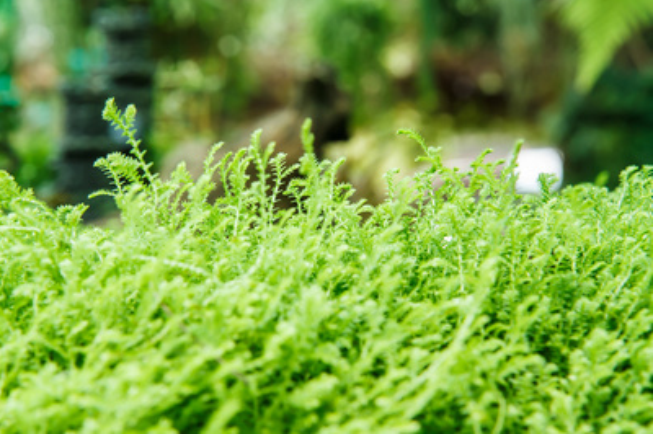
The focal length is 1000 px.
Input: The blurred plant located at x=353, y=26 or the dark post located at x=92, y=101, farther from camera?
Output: The blurred plant
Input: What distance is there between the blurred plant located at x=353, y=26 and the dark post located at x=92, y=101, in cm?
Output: 161.2 cm
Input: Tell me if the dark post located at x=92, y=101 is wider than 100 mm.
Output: Yes
